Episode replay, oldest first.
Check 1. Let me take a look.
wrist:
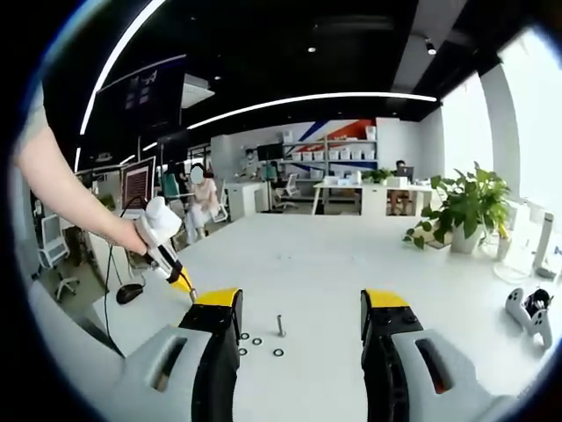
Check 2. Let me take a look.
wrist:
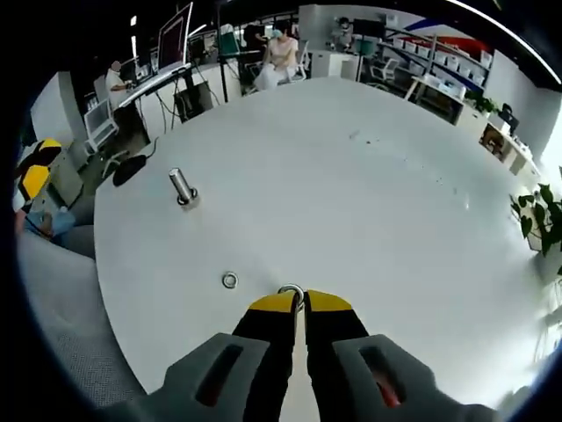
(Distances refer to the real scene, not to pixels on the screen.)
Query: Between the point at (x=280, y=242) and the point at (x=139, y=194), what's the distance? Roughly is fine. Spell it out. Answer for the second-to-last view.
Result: six hundred ninety-five millimetres
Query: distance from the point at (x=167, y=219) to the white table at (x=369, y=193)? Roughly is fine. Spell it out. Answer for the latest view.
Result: three hundred eighteen millimetres
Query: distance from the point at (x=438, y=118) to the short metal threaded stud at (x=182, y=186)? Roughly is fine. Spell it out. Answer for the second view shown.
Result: nine hundred fifty-six millimetres
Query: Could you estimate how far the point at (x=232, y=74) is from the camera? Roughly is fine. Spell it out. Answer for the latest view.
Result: one thousand six hundred five millimetres
